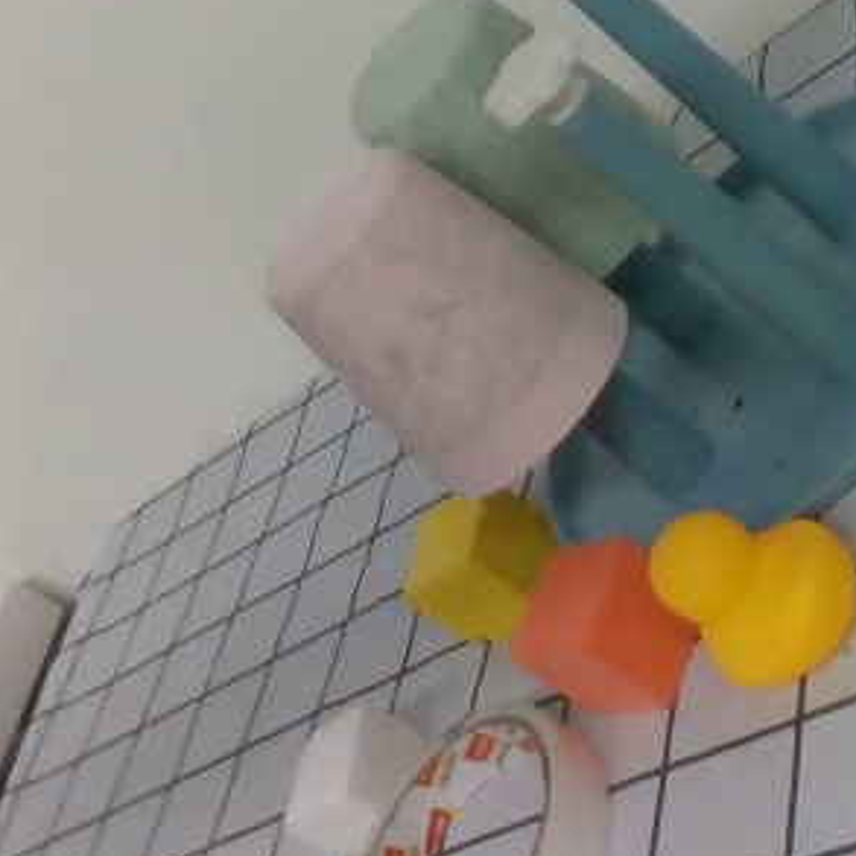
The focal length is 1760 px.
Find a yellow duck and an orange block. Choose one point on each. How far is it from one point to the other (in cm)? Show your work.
Yellow duck: pixel (772, 600), depth: about 38.0 cm
Orange block: pixel (603, 644), depth: about 40.4 cm
Offset in the image plane: about 3.9 cm
Depth offset = 40.4 - 38.0 = 2.4 cm
Straight-line distance = sqrt(offset in the image plane^2 + depth offset^2) = sqrt(3.9^2 + 2.4^2) = 4.6 cm
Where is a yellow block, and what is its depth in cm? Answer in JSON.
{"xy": [480, 550], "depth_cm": 45.6}
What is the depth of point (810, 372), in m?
0.44
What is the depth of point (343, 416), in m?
0.66
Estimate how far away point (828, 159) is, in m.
0.46
